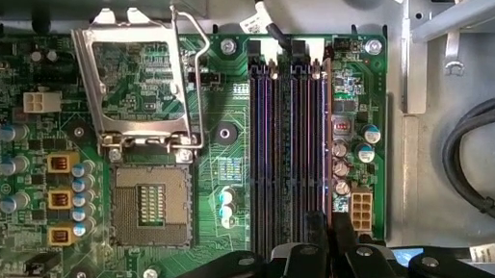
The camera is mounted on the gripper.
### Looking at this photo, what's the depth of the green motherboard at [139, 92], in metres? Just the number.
0.191

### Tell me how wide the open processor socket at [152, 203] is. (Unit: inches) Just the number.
1.6

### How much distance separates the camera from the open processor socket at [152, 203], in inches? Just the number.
7.6

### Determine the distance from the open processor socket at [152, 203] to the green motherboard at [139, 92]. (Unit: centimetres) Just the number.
5.7

